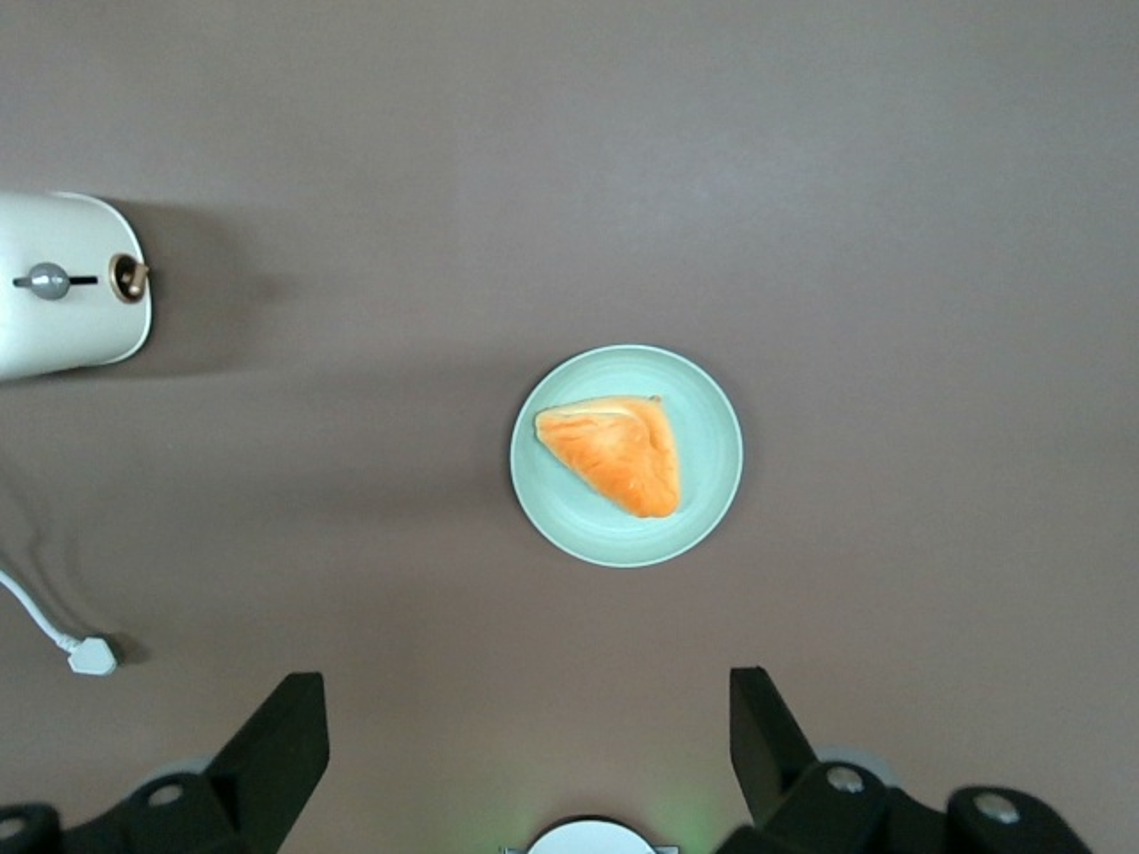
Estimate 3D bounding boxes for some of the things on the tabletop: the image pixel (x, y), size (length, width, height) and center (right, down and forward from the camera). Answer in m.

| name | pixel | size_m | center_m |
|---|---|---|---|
| light green plate | [579, 522] | [0.196, 0.195, 0.016] | [0.050, 0.028, 0.603] |

